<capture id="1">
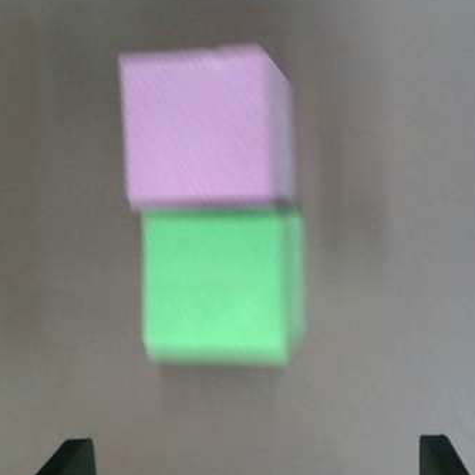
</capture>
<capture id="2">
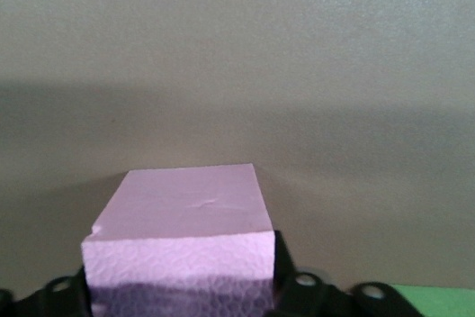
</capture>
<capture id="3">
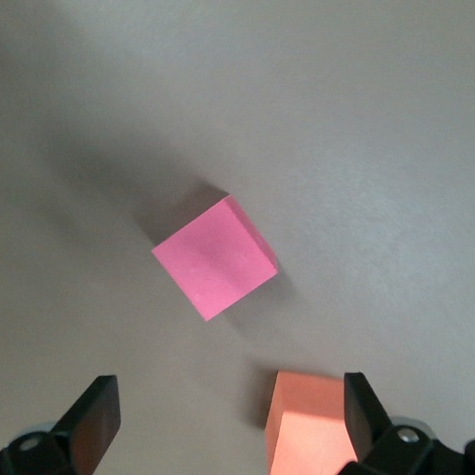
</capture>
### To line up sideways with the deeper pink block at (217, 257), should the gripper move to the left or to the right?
left

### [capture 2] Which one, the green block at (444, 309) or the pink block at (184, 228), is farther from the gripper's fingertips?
green block

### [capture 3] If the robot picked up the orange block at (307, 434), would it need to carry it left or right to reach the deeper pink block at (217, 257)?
left

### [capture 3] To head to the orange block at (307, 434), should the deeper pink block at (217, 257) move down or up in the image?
down

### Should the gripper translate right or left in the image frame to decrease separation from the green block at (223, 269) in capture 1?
left

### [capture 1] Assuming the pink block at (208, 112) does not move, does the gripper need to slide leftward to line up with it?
yes

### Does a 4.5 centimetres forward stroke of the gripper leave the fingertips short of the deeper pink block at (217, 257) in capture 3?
yes

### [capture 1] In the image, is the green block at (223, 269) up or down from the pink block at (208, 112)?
down

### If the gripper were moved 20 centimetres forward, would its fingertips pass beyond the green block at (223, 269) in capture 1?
yes

